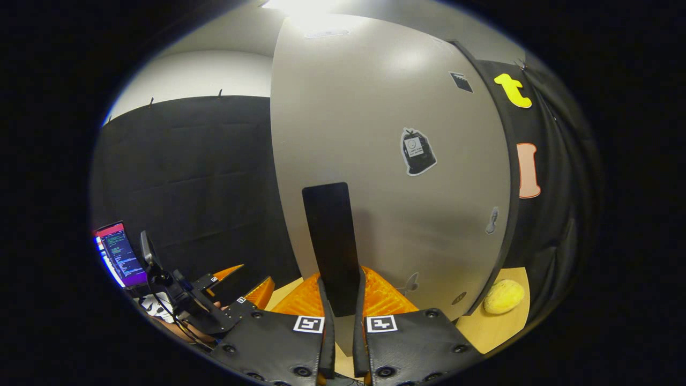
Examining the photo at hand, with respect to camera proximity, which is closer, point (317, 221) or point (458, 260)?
point (317, 221)

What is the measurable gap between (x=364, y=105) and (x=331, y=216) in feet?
0.407

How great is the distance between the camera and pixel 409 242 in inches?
6.45

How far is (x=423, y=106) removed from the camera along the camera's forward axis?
0.469ft

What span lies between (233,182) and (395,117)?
0.700 meters

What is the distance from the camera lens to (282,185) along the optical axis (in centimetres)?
17.0

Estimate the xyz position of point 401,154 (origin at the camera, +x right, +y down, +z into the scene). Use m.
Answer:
(0.054, -0.046, 0.151)

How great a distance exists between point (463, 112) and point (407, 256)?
0.638ft

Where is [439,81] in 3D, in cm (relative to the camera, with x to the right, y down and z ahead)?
(10.8, -15.0, 13.0)

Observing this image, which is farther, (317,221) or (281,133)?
(281,133)

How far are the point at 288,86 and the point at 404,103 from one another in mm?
140

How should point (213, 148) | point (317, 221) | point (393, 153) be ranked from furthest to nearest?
point (213, 148), point (393, 153), point (317, 221)

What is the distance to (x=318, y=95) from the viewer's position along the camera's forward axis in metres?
0.157

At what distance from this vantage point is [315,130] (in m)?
0.159

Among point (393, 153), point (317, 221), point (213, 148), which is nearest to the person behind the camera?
point (317, 221)

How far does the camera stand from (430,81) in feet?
0.437

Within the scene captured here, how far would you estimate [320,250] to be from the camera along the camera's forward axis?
0.119 m

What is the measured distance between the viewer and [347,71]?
0.482 feet

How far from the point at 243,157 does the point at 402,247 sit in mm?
737

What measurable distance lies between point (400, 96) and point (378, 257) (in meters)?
0.193

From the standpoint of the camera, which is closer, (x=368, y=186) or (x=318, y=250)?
(x=318, y=250)

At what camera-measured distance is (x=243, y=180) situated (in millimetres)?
648

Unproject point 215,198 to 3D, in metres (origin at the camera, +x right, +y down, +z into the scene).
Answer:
(-0.525, 0.007, 0.554)
